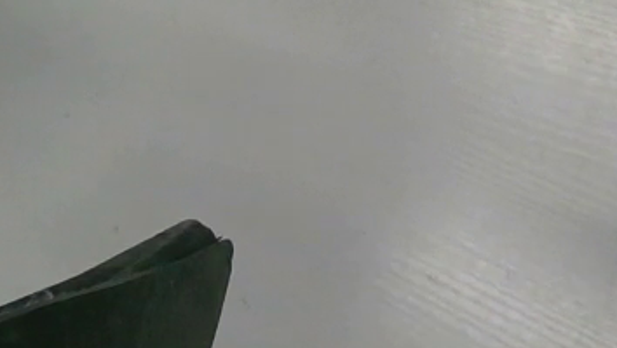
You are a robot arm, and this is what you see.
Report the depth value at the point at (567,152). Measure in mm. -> Depth: 267 millimetres.
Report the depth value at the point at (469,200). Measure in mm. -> Roughly 292 millimetres from the viewpoint.
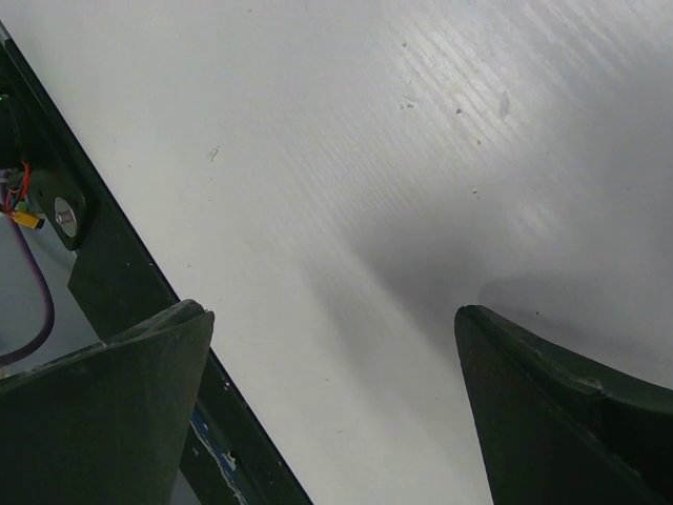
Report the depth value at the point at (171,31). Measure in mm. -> Depth: 213 millimetres.
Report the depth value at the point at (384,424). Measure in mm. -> Roughly 208 millimetres from the viewpoint.
